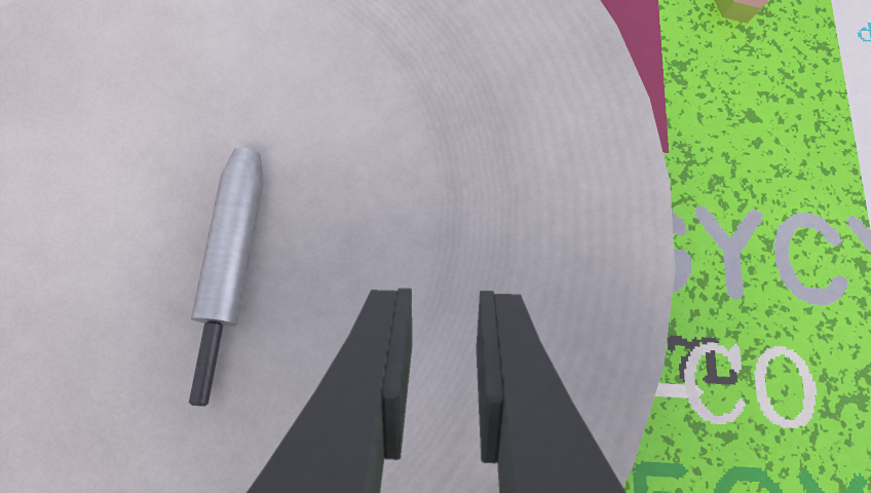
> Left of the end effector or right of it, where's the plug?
left
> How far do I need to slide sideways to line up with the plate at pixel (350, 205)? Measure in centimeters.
left by 2.4 cm
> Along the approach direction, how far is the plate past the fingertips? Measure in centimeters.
5.6 cm
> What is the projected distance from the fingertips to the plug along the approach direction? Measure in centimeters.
3.5 cm
